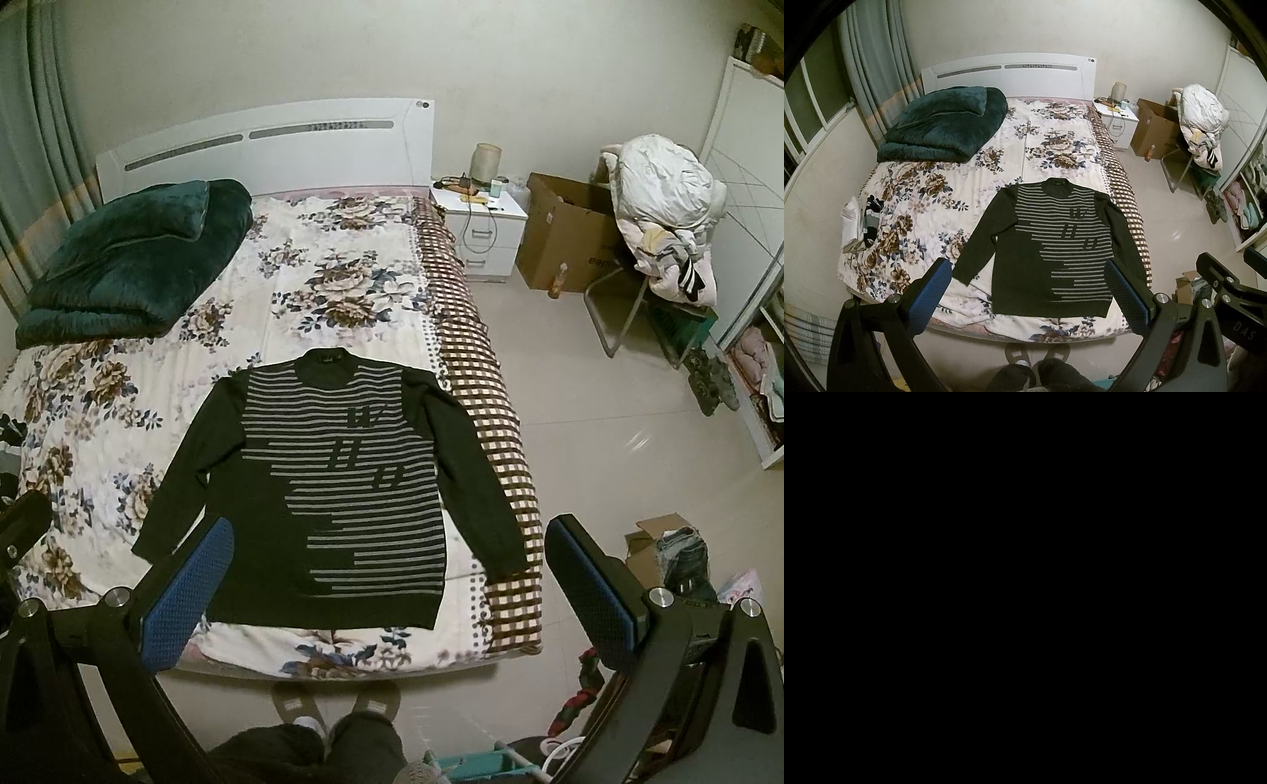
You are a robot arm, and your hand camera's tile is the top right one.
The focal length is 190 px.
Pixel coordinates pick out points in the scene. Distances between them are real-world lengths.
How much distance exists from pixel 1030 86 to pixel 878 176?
1422 mm

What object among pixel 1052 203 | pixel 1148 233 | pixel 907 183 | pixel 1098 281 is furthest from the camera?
pixel 1148 233

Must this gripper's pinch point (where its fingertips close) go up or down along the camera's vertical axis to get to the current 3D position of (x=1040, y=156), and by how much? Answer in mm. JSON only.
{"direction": "up", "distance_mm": 298}

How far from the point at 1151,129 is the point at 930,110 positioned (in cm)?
181.1

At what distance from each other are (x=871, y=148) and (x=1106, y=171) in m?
1.81

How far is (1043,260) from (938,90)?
6.059 feet

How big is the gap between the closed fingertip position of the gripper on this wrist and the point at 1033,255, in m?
0.40

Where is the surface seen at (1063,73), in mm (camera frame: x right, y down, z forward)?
(348, -1135, 1285)

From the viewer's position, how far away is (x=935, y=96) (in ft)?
3.35

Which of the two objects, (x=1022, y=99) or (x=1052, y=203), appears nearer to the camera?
(x=1052, y=203)

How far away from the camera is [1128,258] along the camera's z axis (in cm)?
46.5

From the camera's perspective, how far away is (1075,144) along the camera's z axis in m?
1.03

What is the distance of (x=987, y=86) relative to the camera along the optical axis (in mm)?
1429

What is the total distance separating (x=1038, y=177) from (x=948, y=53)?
4.903 feet

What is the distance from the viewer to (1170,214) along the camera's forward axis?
1186 millimetres

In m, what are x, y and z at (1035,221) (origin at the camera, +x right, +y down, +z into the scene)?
(0.039, 0.057, 0.587)

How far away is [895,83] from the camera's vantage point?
3.703 ft

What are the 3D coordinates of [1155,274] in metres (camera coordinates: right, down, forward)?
(0.873, 0.469, 0.931)

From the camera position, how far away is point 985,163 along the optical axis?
0.97m

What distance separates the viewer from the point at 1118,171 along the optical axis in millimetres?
752

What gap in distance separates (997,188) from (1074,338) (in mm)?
701

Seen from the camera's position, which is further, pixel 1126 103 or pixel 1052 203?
pixel 1126 103

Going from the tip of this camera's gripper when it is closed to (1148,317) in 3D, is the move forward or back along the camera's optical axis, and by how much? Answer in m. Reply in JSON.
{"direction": "back", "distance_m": 0.067}

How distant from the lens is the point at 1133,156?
1.56m

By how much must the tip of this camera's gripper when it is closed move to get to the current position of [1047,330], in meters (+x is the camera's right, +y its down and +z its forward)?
(0.061, 0.296, 0.267)

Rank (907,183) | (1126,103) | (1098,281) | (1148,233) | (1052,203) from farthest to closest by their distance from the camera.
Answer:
(1126,103)
(1148,233)
(907,183)
(1052,203)
(1098,281)
